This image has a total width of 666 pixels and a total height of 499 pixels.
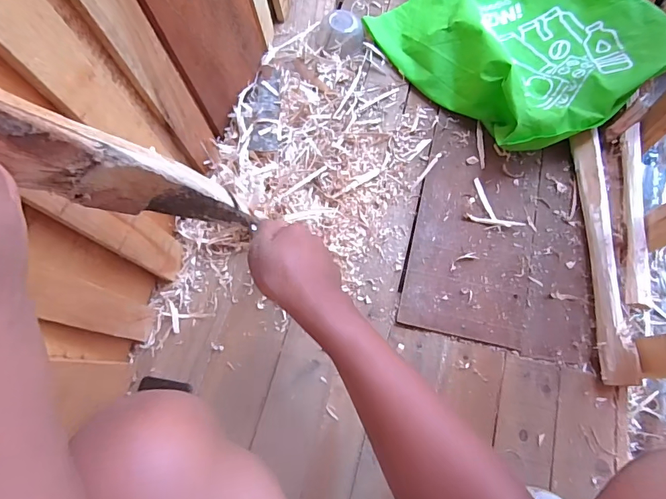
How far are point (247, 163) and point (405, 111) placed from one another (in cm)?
30.9

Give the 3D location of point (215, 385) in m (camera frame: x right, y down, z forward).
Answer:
(-0.163, 0.191, 0.626)

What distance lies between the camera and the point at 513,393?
1.980 feet

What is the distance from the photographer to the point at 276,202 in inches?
25.36

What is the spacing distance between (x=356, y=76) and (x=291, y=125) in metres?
0.177

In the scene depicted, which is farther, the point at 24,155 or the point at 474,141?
the point at 474,141

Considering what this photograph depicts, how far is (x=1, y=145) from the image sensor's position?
0.750 feet

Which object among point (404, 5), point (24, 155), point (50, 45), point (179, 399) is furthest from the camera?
point (404, 5)

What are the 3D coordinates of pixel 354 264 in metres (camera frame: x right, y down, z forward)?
(0.037, 0.023, 0.669)

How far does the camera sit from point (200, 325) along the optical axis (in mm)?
655

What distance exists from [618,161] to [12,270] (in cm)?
82.0

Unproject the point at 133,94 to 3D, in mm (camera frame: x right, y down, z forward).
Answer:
(-236, -188, 512)

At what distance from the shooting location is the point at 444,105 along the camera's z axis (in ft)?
2.412

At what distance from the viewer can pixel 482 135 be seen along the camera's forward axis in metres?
0.713

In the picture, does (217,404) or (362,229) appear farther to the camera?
(362,229)

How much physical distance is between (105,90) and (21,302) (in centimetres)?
31.2

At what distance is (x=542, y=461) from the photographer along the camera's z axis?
1.875ft

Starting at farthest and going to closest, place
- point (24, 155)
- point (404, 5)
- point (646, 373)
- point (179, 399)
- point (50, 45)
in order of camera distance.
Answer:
point (404, 5) > point (646, 373) > point (50, 45) > point (179, 399) > point (24, 155)

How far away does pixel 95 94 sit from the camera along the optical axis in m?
0.437

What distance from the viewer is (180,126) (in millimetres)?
613

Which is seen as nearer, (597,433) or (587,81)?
(597,433)

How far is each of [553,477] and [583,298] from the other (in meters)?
0.258

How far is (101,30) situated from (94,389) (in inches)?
16.67
